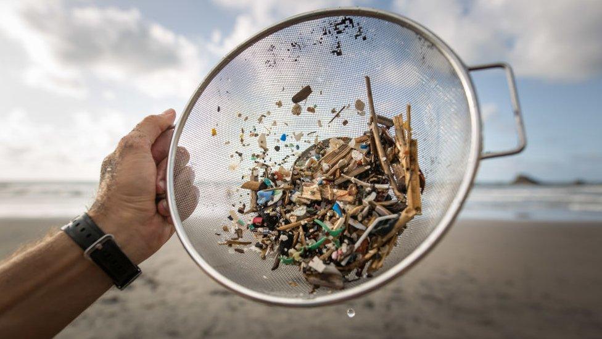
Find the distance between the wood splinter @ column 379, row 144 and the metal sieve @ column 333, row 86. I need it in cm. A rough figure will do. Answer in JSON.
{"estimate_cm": 8}
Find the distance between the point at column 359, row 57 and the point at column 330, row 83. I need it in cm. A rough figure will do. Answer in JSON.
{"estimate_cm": 3}
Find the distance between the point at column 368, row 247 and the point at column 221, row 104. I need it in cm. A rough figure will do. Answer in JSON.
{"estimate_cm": 19}
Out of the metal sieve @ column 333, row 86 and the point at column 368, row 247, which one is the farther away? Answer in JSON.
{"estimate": "metal sieve @ column 333, row 86"}
